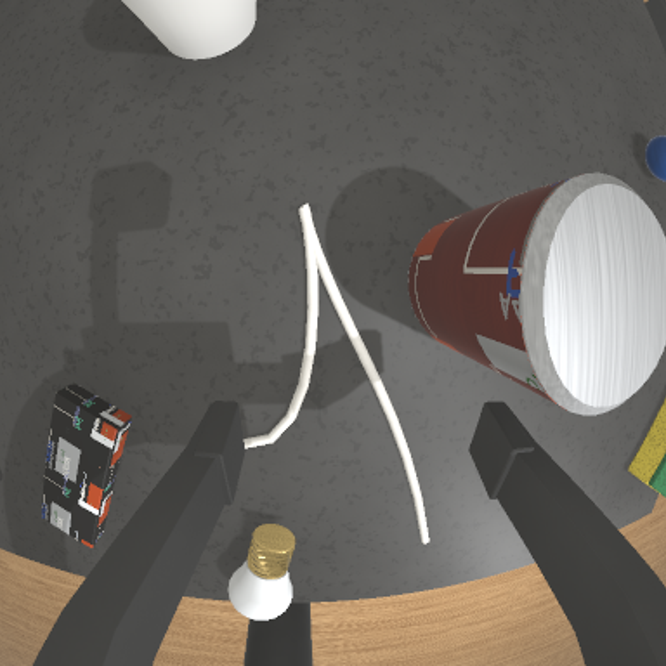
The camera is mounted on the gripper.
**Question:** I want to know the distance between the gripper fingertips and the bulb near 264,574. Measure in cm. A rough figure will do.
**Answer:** It measures 13 cm.

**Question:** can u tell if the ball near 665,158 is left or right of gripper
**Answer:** For the ball near 665,158, it's right.

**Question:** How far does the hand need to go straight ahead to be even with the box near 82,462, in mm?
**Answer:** About 27 mm.

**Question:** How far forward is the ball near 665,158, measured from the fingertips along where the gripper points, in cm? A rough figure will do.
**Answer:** It's 10 cm.

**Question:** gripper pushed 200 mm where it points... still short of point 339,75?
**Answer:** No.

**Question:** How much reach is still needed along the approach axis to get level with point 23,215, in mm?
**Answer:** Close to 87 mm.

